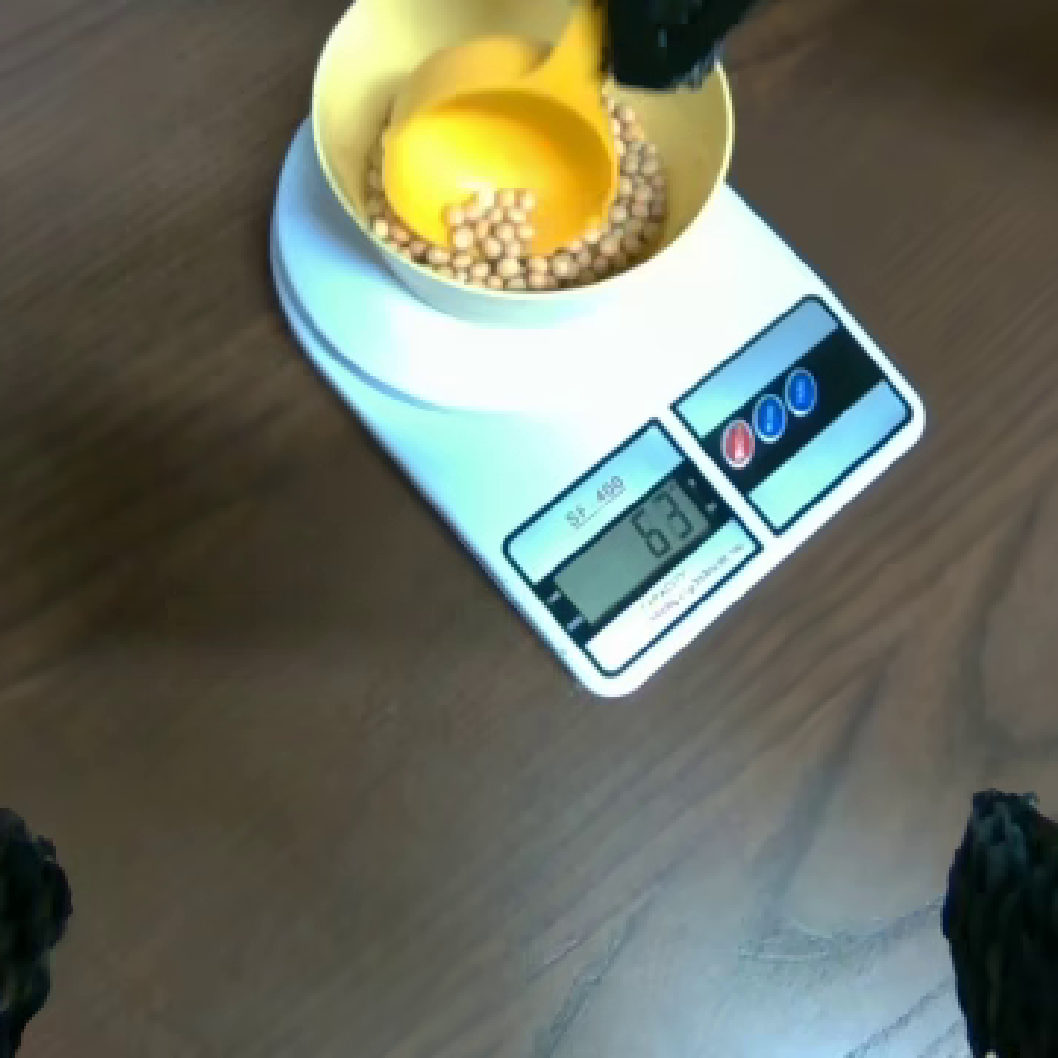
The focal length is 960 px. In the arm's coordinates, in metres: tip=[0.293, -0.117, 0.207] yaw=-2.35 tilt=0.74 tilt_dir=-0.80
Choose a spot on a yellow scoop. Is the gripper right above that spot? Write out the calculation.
Yellow scoop: at (498, 116)
Where the gripper would land: (487, 828)
Gap right in the image ~ -0.002 m
Gap up in the image ~ 0.182 m
Image right, in the arm's axes = (cos(yaw), sin(yaw)) = (cos(-2.35), sin(-2.35)) = (-0.703, -0.711)
Image up, in the arm's axes = (-sin(yaw), cos(yaw)) = (0.711, -0.703)
Move = gap right * image right + gap up * image up = -0.002 * (-0.703, -0.711) + 0.182 * (0.711, -0.703) = (0.131, -0.127) m
Goal = tip + move = (0.293, -0.117) + (0.131, -0.127) = (0.424, -0.244) m
Distance to move = sqrt(0.131**2 + (-0.127)**2) = 0.182 m
Lined up (within 0.02 m)? 0.182 >= 0.02, so no
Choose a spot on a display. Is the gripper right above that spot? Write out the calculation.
Display: at (656, 533)
Where the gripper would land: (487, 828)
Gap right in the image ~ 0.051 m
Gap up in the image ~ 0.092 m
Image right, in the arm's axes = (cos(yaw), sin(yaw)) = (cos(-2.35), sin(-2.35)) = (-0.703, -0.711)
Image up, in the arm's axes = (-sin(yaw), cos(yaw)) = (0.711, -0.703)
Move = gap right * image right + gap up * image up = 0.051 * (-0.703, -0.711) + 0.092 * (0.711, -0.703) = (0.030, -0.101) m
Goal = tip + move = (0.293, -0.117) + (0.030, -0.101) = (0.323, -0.218) m
Distance to move = sqrt(0.030**2 + (-0.101)**2) = 0.105 m
Lined up (within 0.02 m)? 0.105 >= 0.02, so no
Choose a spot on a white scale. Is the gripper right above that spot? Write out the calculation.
White scale: at (636, 442)
Where the gripper would land: (487, 828)
Gap right in the image ~ 0.045 m
Gap up in the image ~ 0.121 m
Image right, in the arm's axes = (cos(yaw), sin(yaw)) = (cos(-2.35), sin(-2.35)) = (-0.703, -0.711)
Image up, in the arm's axes = (-sin(yaw), cos(yaw)) = (0.711, -0.703)
Move = gap right * image right + gap up * image up = 0.045 * (-0.703, -0.711) + 0.121 * (0.711, -0.703) = (0.054, -0.117) m
Goal = tip + move = (0.293, -0.117) + (0.054, -0.117) = (0.347, -0.234) m
Distance to move = sqrt(0.054**2 + (-0.117)**2) = 0.129 m
Lined up (within 0.02 m)? 0.129 >= 0.02, so no
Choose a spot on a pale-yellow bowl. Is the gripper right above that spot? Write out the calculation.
Pale-yellow bowl: at (357, 74)
Where the gripper would land: (487, 828)
Gap right in the image ~ -0.044 m
Gap up in the image ~ 0.215 m
Image right, in the arm's axes = (cos(yaw), sin(yaw)) = (cos(-2.35), sin(-2.35)) = (-0.703, -0.711)
Image up, in the arm's axes = (-sin(yaw), cos(yaw)) = (0.711, -0.703)
Move = gap right * image right + gap up * image up = -0.044 * (-0.703, -0.711) + 0.215 * (0.711, -0.703) = (0.184, -0.120) m
Goal = tip + move = (0.293, -0.117) + (0.184, -0.120) = (0.477, -0.237) m
Distance to move = sqrt(0.184**2 + (-0.120)**2) = 0.220 m
Lined up (within 0.02 m)? 0.220 >= 0.02, so no
